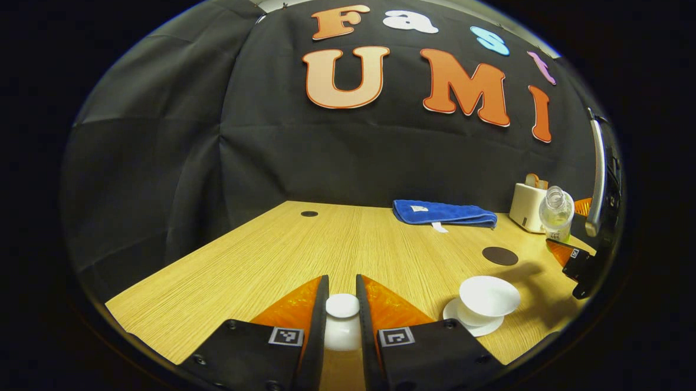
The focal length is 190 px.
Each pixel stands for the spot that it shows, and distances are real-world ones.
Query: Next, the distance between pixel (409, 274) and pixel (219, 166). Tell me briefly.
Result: I'd say 72.2cm.
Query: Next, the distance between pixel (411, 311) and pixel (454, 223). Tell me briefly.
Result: I'd say 54.3cm.
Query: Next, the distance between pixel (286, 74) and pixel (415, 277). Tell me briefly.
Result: I'd say 81.2cm.
